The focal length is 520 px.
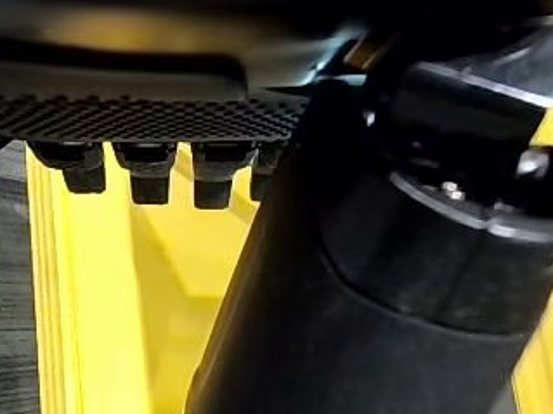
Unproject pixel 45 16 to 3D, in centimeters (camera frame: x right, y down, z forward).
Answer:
(-2.3, -1.9, 5.1)

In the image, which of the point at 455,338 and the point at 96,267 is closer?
the point at 455,338

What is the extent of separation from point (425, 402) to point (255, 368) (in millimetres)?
21

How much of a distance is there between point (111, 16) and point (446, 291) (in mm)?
46

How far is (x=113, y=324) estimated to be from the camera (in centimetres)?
45.4

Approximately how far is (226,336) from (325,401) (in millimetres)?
16

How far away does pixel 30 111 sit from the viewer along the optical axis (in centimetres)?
7.9

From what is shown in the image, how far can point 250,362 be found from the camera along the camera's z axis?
0.067 meters

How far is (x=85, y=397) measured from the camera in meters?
0.411

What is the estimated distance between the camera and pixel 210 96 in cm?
6.8

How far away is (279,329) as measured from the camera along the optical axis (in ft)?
0.211

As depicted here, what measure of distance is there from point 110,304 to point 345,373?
0.431 metres

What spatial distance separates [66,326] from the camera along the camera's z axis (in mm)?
419

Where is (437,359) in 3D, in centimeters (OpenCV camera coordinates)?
(1.8, 1.8, 6.3)

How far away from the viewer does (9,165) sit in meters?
0.629

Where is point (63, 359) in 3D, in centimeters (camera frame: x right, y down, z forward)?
(-18.1, 13.1, 41.5)

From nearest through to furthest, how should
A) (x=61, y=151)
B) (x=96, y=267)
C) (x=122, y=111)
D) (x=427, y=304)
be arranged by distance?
1. (x=427, y=304)
2. (x=122, y=111)
3. (x=61, y=151)
4. (x=96, y=267)

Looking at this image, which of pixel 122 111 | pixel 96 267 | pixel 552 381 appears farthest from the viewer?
pixel 96 267

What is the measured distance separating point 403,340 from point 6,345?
634mm

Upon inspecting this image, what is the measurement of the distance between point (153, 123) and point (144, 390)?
0.434 metres

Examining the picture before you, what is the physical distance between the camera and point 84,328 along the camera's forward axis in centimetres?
42.6

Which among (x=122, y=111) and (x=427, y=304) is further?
(x=122, y=111)

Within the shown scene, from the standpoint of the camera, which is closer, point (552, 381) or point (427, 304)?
point (427, 304)
